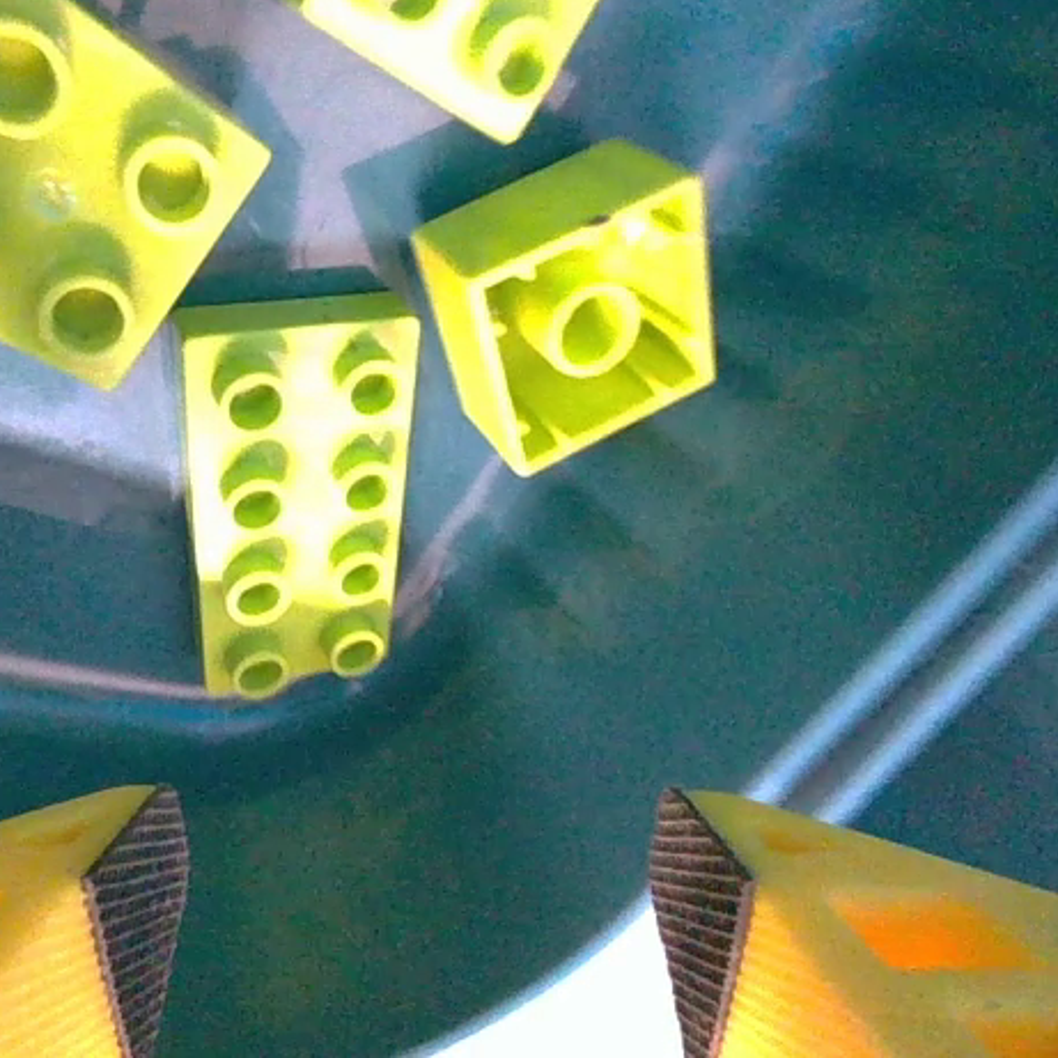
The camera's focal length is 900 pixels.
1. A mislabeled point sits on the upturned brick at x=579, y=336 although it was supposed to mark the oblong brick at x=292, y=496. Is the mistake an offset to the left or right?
right
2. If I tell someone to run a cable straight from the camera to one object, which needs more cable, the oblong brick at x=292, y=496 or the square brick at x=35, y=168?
the oblong brick
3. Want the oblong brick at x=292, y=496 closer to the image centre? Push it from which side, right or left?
left
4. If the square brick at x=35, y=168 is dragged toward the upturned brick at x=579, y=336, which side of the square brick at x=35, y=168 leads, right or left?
right
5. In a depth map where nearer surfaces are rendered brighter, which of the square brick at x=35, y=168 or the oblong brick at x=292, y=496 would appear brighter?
the square brick
